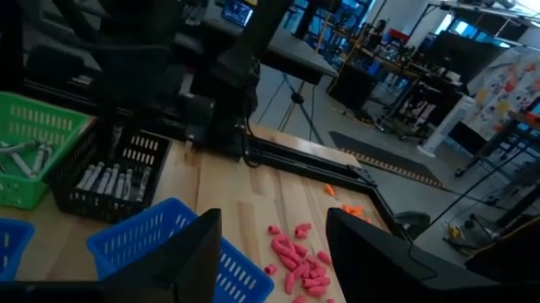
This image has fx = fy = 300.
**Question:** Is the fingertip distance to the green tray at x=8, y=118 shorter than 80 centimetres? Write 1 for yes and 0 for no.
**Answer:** 1

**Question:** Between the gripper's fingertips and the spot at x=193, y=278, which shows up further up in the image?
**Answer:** the gripper's fingertips

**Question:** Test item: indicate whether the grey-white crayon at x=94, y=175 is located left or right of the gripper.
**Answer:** left

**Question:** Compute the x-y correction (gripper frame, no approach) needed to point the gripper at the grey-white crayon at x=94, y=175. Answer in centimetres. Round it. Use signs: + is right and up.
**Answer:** [-21, -9]

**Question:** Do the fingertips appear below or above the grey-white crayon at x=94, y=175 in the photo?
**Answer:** below

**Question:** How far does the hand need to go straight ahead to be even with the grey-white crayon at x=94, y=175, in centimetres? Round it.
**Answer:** 27

